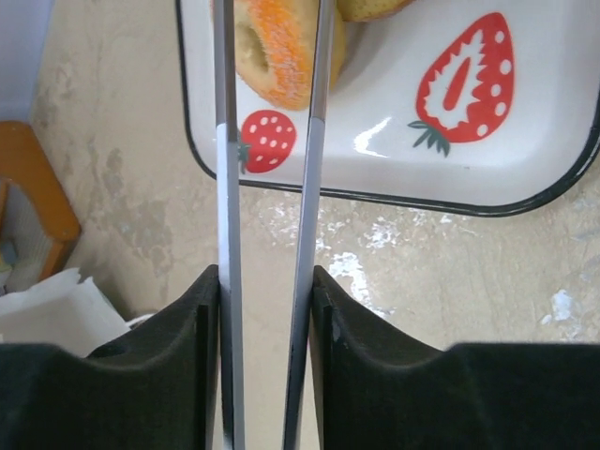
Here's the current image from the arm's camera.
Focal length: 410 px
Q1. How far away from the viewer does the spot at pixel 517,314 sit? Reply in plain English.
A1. That's 22.2 centimetres.

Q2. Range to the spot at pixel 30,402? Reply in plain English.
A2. Close to 3.3 centimetres.

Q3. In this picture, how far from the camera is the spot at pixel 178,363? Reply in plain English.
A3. Looks like 7.1 centimetres.

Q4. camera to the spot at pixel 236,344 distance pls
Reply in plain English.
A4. Its depth is about 12.3 centimetres.

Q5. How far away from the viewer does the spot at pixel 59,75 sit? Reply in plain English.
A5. Its depth is about 45.6 centimetres.

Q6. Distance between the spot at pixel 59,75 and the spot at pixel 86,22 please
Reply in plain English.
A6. Approximately 9.2 centimetres.

